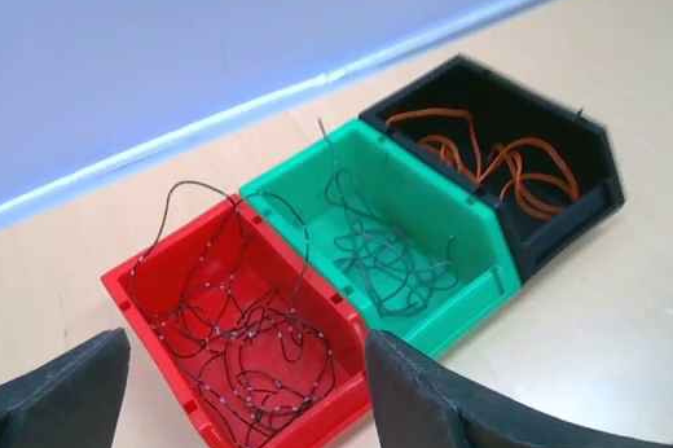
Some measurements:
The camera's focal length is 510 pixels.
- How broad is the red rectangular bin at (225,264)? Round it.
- 12 cm.
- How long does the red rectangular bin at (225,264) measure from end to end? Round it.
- 18 cm.
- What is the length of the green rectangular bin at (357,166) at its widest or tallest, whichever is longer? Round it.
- 18 cm.
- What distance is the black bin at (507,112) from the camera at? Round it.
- 42 cm.
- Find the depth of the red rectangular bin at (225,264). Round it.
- 41 cm.
